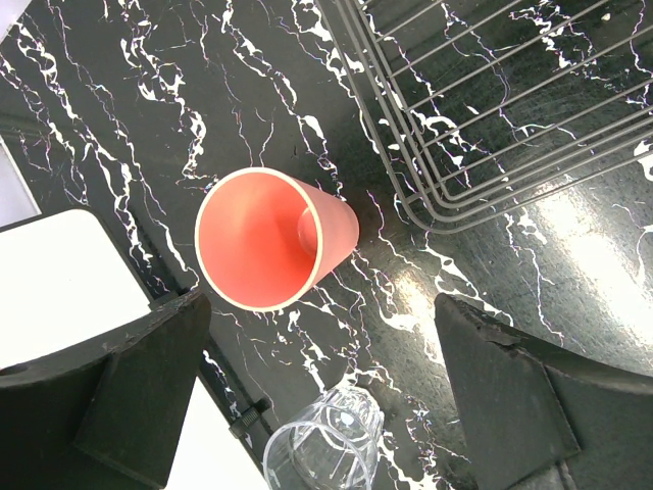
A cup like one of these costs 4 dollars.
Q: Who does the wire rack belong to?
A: The photo can't tell me that.
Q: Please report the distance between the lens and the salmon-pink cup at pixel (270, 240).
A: 12.9 in
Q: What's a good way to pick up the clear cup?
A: Gently, by its sides, without squeezing hard.
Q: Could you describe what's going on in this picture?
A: Two cups, one opaque and one see-through, lie on a dark marbled surface with white veins. A metal wire rack sits at the upper right, and a white panel with a dark edge is at the left. Dark gripper fingers reach in from the lower corners.
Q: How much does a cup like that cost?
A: 4 dollars.
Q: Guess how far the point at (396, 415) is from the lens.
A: 13.9 in
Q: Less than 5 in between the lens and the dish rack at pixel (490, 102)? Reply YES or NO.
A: NO
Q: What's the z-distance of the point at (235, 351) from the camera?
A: 16.0 in
